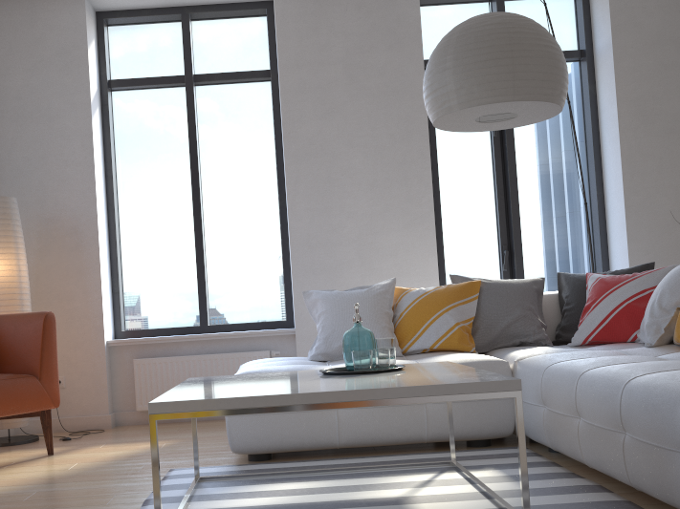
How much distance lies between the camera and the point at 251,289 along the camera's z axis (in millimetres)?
6214

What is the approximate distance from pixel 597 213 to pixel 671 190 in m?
0.53

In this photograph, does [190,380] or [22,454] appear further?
[22,454]

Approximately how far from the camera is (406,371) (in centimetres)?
313

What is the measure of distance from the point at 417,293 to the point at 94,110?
272cm

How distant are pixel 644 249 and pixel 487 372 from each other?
3.55m

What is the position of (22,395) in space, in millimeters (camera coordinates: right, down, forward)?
(-1668, 743, 4330)

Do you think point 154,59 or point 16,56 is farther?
point 154,59

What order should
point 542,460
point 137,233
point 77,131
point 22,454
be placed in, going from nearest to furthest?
point 542,460 < point 22,454 < point 77,131 < point 137,233

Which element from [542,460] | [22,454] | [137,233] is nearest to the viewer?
[542,460]

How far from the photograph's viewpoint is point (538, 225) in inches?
252

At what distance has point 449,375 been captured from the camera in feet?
9.13

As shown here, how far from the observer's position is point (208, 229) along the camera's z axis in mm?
6230

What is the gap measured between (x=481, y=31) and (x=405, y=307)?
1.71 meters

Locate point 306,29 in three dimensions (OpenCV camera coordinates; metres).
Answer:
(-0.23, -1.55, 5.92)

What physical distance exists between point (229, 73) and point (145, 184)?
1.03 m

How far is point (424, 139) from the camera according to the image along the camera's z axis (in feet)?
19.4

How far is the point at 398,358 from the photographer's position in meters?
4.46

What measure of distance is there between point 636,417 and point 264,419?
5.87 ft

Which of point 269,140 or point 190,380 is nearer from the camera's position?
point 190,380

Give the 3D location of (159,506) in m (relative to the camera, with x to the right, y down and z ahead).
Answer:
(-0.52, 0.73, 2.40)

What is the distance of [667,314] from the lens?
383cm

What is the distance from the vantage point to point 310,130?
5865 millimetres
